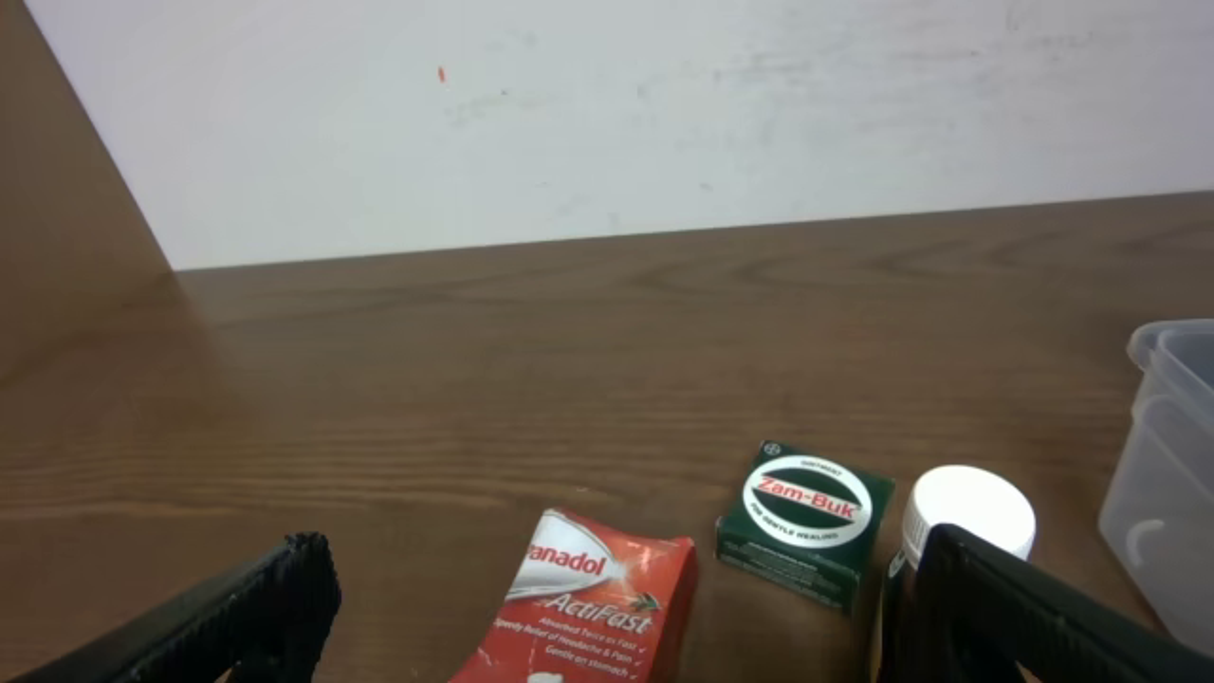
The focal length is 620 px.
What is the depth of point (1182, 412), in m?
0.204
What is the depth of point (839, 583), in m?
0.251
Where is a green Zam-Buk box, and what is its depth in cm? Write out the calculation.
Position in the image: (799, 528)
Endpoints: (736, 501), (871, 546)
Size in the image = sqrt((871 - 736)^2 + (546 - 501)^2) = 142 px
True size ≈ 5.9 cm
Depth = focal length * true size / size in the image = 620 * 5.9 / 142 = 25.8 cm
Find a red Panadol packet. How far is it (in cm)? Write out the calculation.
Position in the image: (592, 615)
Endpoints: (507, 596), (681, 634)
Size in the image = sqrt((681 - 507)^2 + (634 - 596)^2) = 178 px
True size ≈ 7.0 cm
Depth = focal length * true size / size in the image = 620 * 7.0 / 178 = 24.4 cm
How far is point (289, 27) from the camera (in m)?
0.552
